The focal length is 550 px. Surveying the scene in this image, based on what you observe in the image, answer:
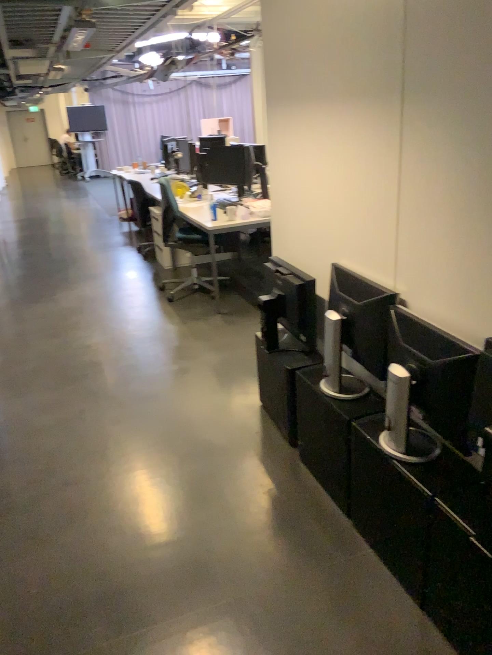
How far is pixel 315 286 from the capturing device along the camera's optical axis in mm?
2572

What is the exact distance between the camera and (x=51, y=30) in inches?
132

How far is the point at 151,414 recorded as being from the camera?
3049 millimetres

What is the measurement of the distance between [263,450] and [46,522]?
1.02 meters

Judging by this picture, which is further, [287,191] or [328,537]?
[287,191]

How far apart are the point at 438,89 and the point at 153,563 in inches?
73.6

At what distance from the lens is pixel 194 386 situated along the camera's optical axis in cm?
334

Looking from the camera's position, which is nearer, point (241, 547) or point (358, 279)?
point (241, 547)

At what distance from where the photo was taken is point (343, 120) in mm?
2102

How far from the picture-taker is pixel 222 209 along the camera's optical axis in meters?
4.63

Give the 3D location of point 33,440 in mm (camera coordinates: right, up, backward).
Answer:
(-1116, -633, -2879)

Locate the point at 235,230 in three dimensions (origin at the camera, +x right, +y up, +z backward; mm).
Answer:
(-73, 725, -4387)

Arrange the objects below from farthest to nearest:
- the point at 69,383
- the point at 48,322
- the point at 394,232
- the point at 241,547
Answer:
the point at 48,322
the point at 69,383
the point at 241,547
the point at 394,232

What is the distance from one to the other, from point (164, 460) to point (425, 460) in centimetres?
133

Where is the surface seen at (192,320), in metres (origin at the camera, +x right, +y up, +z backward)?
(-0.43, 0.00, -4.41)

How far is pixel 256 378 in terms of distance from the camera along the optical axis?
3.30 metres

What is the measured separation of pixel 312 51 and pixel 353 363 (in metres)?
1.29

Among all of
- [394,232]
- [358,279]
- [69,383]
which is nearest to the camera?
[394,232]

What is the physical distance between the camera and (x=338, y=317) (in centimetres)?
211

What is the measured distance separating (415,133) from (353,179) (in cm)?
42

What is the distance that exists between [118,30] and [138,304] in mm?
2140

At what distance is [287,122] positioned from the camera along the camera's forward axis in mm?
2547

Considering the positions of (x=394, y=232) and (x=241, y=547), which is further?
(x=241, y=547)
